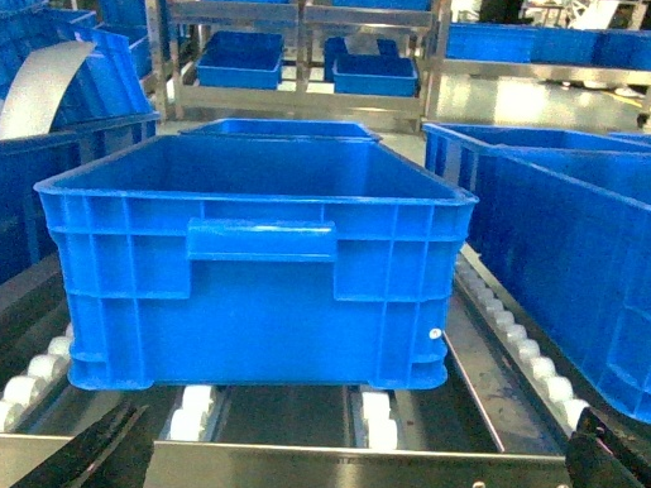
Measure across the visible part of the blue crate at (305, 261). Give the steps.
True size ≈ 28.7 cm
Endpoints: (61, 262), (453, 261)
Apparent size = √((453 - 61)² + (262 - 261)²) = 392 px
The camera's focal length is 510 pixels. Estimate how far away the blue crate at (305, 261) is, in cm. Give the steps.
Depth = focal length × true size / apparent size = 510 × 28.7 / 392 = 37.3 cm
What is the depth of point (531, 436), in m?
0.345
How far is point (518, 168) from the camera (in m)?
0.628
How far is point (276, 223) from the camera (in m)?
0.352
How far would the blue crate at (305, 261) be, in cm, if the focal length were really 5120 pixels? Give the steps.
Depth = focal length × true size / apparent size = 5120 × 28.7 / 392 = 374.9 cm
